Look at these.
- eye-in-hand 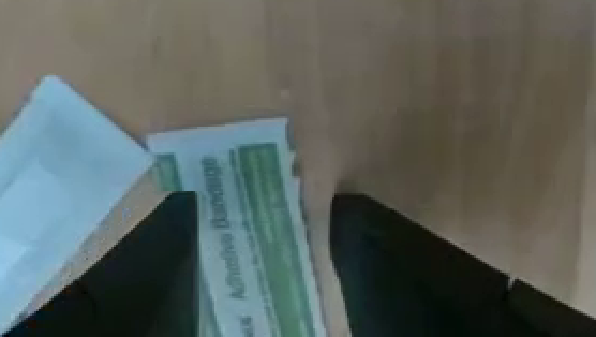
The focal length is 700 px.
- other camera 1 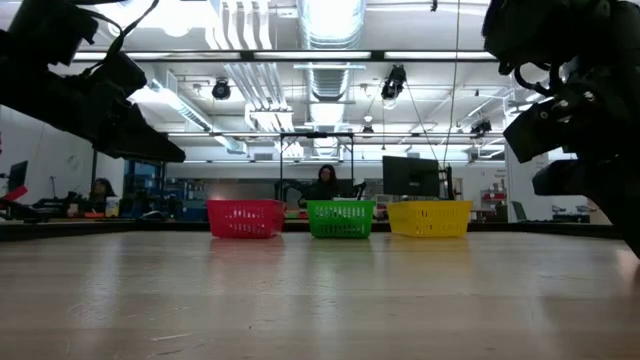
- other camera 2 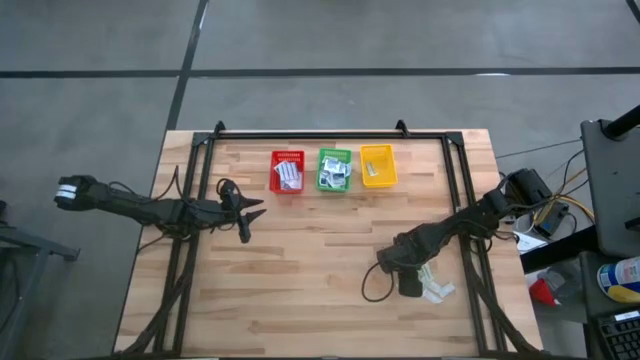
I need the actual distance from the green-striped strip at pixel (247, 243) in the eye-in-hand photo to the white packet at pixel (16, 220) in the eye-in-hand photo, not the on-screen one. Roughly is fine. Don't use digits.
three centimetres
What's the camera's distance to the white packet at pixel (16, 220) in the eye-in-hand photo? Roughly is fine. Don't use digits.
nine centimetres
